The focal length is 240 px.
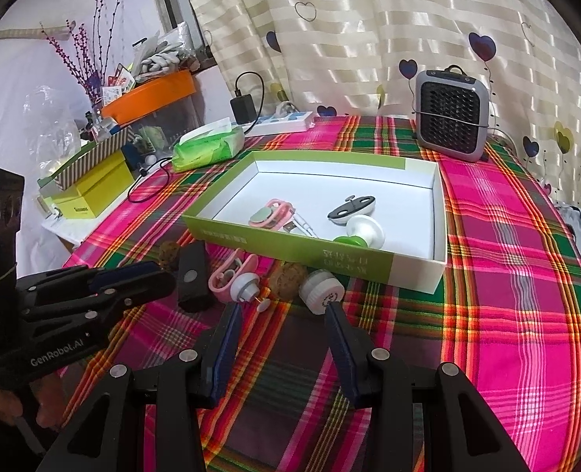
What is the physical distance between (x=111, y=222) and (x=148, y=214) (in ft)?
0.343

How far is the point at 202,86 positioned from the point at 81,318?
0.702 meters

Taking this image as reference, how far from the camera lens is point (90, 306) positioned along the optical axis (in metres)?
0.093

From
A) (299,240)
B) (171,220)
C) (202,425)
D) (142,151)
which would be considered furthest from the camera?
(142,151)

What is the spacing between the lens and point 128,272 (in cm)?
14.7

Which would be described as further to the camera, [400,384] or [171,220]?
[171,220]

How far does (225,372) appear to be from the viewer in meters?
0.073

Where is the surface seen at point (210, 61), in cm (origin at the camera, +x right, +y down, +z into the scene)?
(-21.6, -49.1, 52.1)

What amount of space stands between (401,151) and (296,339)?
0.317 metres

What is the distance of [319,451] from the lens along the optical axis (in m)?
0.094

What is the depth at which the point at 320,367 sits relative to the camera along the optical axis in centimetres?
13.5

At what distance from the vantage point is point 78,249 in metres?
0.319

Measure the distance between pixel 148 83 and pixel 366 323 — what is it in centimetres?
62.4

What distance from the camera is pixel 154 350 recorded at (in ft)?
0.521

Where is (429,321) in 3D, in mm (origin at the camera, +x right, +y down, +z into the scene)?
(97, 58, 140)

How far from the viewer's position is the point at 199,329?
0.170 metres

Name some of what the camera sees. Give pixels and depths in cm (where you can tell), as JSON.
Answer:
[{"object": "green box", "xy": [219, 228], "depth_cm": 21.4}, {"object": "green-and-white knob", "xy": [361, 230], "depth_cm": 18.1}, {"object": "black-and-white disc", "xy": [351, 210]}, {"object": "plaid cloth", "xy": [519, 299]}, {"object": "small cable", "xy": [302, 224]}, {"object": "pink clip", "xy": [274, 216], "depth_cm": 22.3}]

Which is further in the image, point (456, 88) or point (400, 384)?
point (456, 88)
